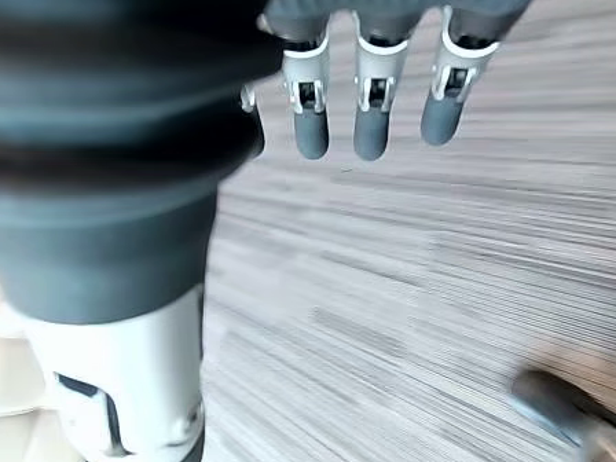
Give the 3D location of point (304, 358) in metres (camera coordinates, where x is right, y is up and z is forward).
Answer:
(-0.006, -0.247, 0.835)

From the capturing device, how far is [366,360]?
0.75 meters

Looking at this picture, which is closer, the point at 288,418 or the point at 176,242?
the point at 176,242

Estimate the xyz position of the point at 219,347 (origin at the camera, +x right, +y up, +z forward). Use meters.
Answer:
(-0.205, -0.268, 0.987)

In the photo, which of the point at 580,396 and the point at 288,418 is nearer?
the point at 580,396

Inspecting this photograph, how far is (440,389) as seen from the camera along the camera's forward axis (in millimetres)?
669

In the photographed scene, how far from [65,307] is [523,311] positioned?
2.153 feet

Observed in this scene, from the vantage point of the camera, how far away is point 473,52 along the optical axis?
0.13 meters

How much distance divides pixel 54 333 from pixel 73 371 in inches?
0.50

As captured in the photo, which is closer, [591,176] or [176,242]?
[176,242]

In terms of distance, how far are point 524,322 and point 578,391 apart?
3.98 inches

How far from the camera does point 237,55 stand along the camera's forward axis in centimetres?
5.6

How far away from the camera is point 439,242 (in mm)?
708

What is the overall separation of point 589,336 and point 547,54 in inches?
15.70

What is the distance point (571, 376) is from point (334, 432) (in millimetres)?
389

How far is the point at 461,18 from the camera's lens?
0.11 meters

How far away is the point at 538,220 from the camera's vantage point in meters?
0.62

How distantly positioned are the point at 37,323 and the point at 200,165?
1.47 inches

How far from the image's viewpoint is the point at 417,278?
72.1 centimetres

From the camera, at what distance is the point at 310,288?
86.0 cm

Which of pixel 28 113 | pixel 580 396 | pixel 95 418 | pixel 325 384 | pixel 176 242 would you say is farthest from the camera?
pixel 325 384

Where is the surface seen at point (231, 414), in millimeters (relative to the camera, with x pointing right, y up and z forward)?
(-165, -398, 927)

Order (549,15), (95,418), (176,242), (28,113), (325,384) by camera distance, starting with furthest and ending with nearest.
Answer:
(325,384) → (549,15) → (95,418) → (176,242) → (28,113)
